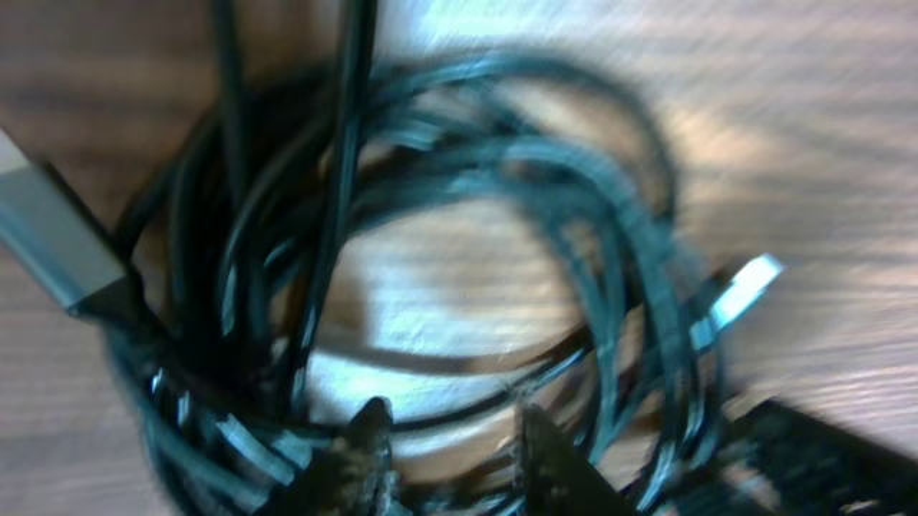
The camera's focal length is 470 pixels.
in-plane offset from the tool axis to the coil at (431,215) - 0.2 inches to the left, 1.5 inches up
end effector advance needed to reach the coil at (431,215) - 0.9 inches
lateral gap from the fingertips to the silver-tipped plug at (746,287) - 3.3 inches to the right
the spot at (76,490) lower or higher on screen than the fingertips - lower
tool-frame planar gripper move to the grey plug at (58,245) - 2.5 inches to the left, 1.7 inches up
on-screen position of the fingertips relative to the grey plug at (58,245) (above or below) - below
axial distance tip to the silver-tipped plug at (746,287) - 1.8 inches
